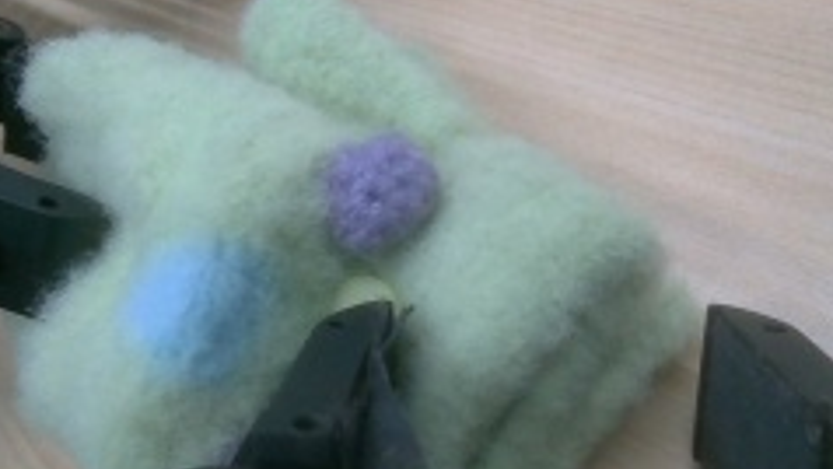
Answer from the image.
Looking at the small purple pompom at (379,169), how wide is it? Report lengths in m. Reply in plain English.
That'd be about 0.013 m.
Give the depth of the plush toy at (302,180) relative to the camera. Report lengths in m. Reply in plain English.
Around 0.092 m.
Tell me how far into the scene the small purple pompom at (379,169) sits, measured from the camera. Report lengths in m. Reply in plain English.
0.092 m or so.
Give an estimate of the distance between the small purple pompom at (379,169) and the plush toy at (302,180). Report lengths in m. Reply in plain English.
approx 0.009 m
